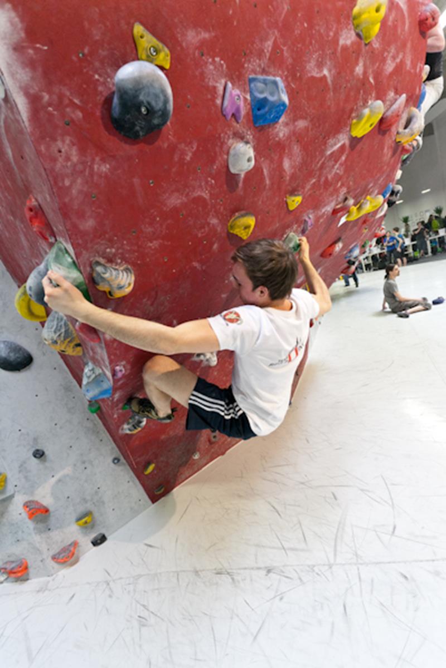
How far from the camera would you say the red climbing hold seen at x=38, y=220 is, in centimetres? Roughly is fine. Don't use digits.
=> One hundred sixty-five centimetres.
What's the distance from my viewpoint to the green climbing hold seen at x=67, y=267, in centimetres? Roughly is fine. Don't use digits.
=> One hundred seventy-one centimetres.
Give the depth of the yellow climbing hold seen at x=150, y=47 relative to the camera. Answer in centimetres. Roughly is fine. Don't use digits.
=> One hundred forty-nine centimetres.
